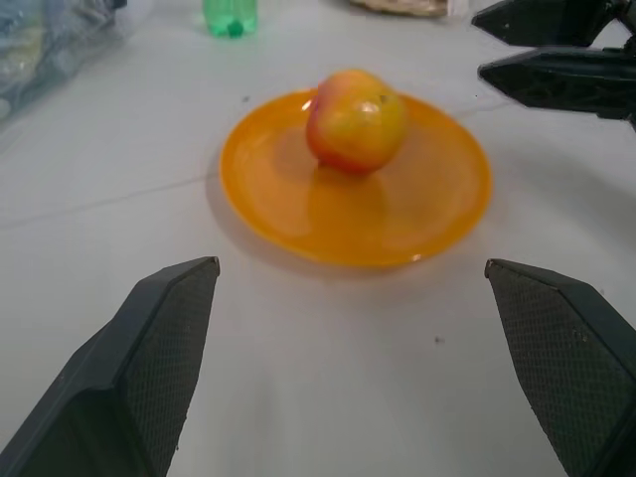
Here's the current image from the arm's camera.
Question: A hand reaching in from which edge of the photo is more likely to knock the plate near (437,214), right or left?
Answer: Right

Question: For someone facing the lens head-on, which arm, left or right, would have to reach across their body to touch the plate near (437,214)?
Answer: Right

